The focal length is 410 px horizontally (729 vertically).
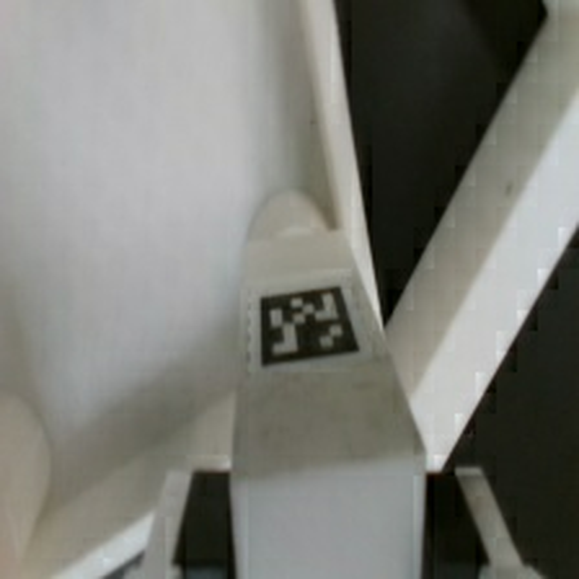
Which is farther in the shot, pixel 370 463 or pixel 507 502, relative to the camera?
pixel 507 502

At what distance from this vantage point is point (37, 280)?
0.473ft

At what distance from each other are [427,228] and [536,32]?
0.053 m

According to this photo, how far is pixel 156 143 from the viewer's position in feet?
0.454

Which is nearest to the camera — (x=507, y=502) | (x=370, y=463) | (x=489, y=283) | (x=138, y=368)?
(x=370, y=463)

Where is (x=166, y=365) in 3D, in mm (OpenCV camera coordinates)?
(-48, 17, 156)

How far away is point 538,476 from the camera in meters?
0.189

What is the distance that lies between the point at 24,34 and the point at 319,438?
12.1cm

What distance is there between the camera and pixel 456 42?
143 millimetres

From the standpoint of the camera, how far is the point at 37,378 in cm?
15.2

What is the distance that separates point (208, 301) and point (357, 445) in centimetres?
9.7

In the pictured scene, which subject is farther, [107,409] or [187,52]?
[107,409]

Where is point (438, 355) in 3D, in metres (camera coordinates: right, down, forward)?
(0.048, 0.013, 0.136)

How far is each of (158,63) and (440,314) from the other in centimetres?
10.5

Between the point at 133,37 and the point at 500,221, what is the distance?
4.78 inches

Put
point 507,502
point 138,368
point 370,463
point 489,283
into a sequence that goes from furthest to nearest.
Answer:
1. point 507,502
2. point 138,368
3. point 489,283
4. point 370,463

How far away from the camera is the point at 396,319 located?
159 millimetres

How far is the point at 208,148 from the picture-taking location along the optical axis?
0.141 m

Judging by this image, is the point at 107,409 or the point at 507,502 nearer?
the point at 107,409

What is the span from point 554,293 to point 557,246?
0.048m

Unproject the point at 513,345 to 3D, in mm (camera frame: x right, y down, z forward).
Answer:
(93, 14, 173)

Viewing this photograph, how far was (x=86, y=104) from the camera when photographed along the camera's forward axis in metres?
0.134

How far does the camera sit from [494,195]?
5.37 inches
